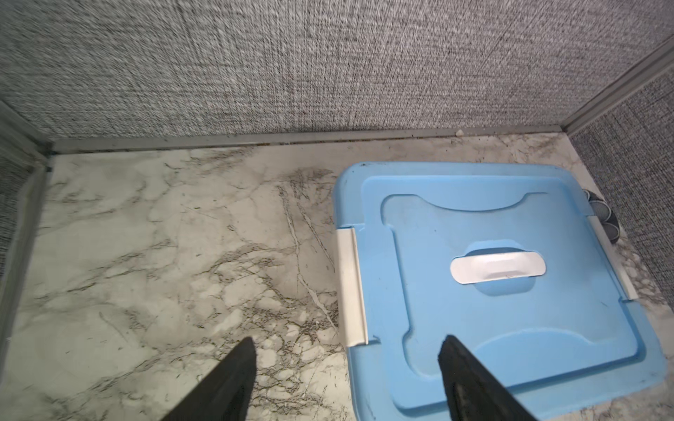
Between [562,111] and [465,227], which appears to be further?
[562,111]

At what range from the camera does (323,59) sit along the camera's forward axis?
38.5 centimetres

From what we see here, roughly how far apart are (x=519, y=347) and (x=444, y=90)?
0.46 meters

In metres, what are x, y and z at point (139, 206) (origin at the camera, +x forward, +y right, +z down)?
(0.361, -0.319, -0.015)

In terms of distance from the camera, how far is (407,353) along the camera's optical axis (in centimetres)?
19.7

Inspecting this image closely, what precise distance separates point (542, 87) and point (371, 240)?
61.0 centimetres

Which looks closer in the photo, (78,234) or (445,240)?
(445,240)

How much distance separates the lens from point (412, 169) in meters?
0.26

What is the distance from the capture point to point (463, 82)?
1.597 feet

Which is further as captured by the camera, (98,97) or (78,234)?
(98,97)

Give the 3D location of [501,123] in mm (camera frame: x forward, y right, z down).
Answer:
(622, 409, -230)

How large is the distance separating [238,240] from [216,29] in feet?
0.92

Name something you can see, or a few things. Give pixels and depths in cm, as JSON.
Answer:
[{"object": "white latch", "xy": [352, 284], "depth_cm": 20.7}, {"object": "blue lid", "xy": [492, 291], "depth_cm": 23.2}]

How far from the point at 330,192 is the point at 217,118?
244mm

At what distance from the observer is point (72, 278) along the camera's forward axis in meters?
0.31

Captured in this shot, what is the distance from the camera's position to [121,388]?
282mm

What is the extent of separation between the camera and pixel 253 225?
38.8 centimetres

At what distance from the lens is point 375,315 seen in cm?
20.2
